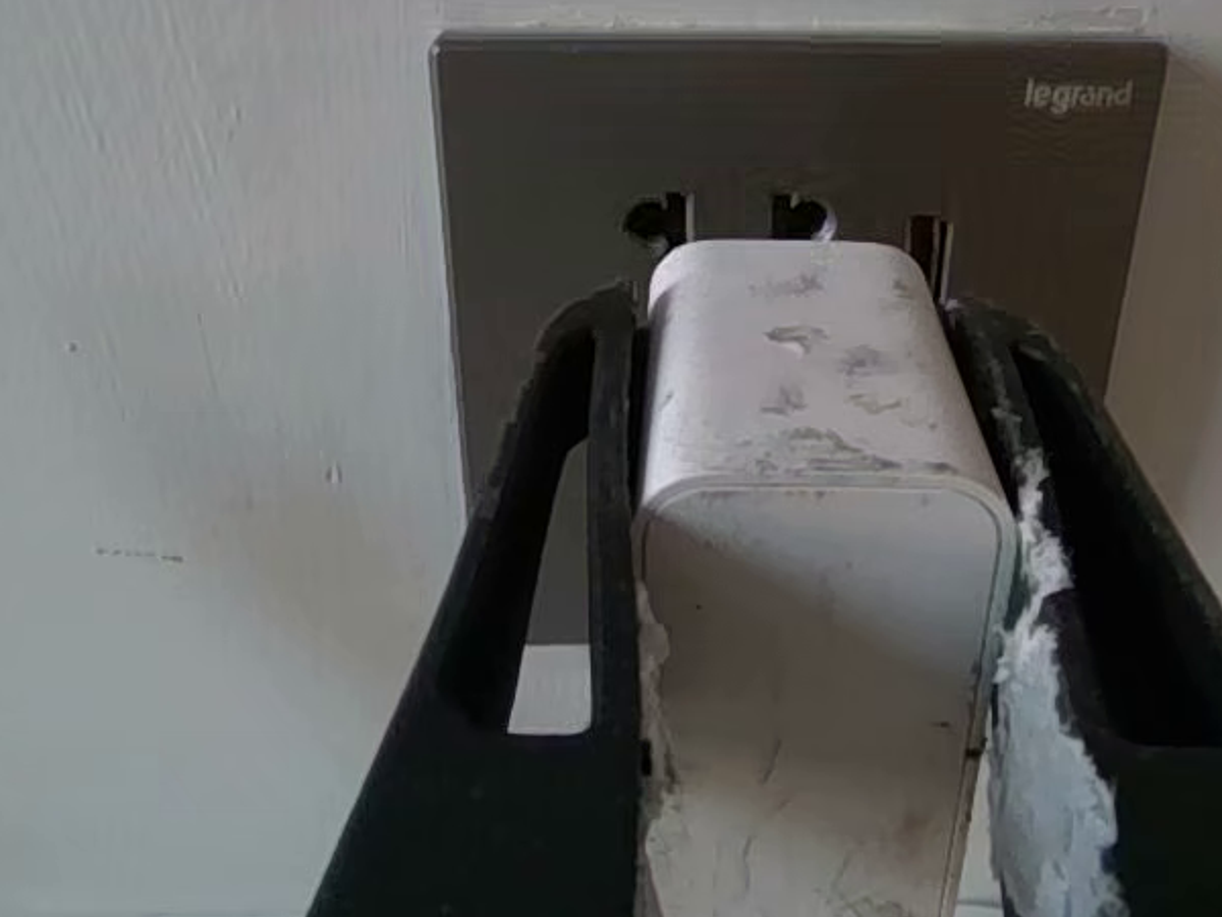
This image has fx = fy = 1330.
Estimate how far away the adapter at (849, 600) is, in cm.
9.6
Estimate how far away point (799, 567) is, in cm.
9.3
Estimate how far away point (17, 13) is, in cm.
15.6
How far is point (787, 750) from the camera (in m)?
0.10
